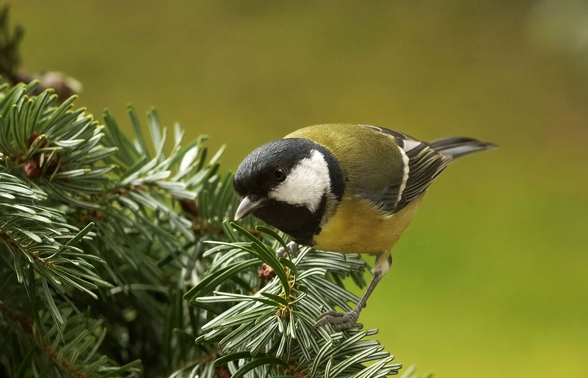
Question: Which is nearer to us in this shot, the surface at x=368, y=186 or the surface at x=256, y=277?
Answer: The surface at x=256, y=277 is nearer.

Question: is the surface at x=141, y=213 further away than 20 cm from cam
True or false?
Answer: true

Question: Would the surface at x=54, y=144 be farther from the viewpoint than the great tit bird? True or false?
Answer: false

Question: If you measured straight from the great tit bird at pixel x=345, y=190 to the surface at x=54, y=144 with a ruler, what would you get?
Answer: Close to 12.8 cm.

